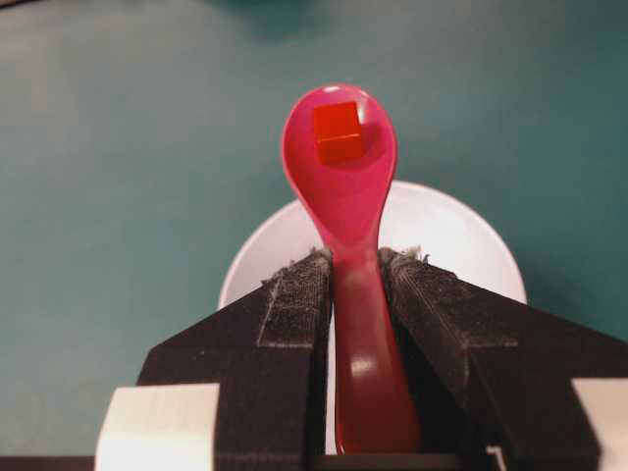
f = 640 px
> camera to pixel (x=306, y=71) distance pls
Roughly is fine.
about 51 centimeters
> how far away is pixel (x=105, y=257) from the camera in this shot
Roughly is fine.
about 44 centimeters
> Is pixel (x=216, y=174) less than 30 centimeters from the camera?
no
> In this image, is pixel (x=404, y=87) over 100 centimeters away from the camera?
no
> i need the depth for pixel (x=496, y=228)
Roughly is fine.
about 41 centimeters
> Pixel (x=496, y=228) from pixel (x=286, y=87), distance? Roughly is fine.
about 20 centimeters
